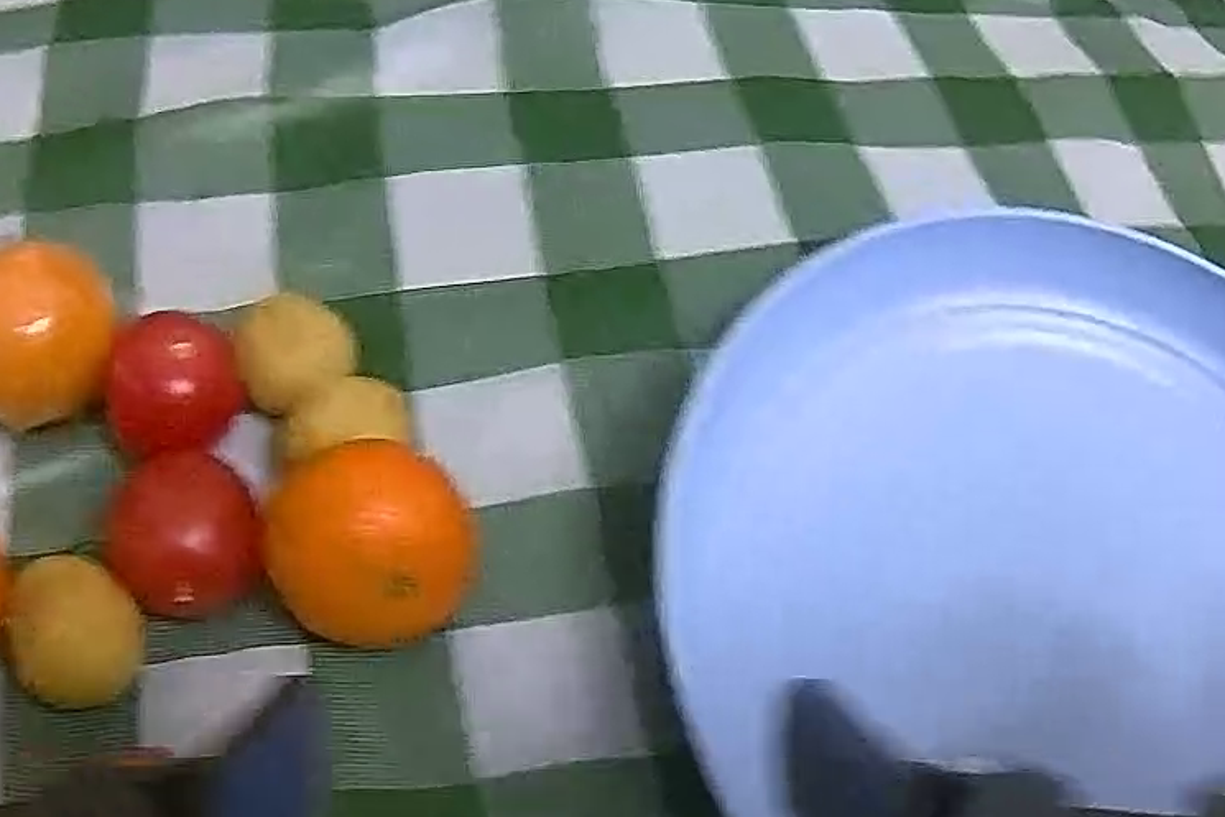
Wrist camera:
To correct an aim that landed on the tan round fruit at (298, 346) when the round tan-yellow fruit at (79, 643) was the target, which way in the image should it move, right or left? left
If you scanned the image starting at its left edge, which would you reach last, the round tan-yellow fruit at (79, 643) or the tan round fruit at (298, 346)? the tan round fruit
With sorted(objs, key=lambda o: o.x), would the blue plate at (1028, 479) appear after or before a detection at the image's centre column? after
Counting pixel rows from the top of the image, which of the round tan-yellow fruit at (79, 643) or the tan round fruit at (298, 346) has the lower row index? the tan round fruit
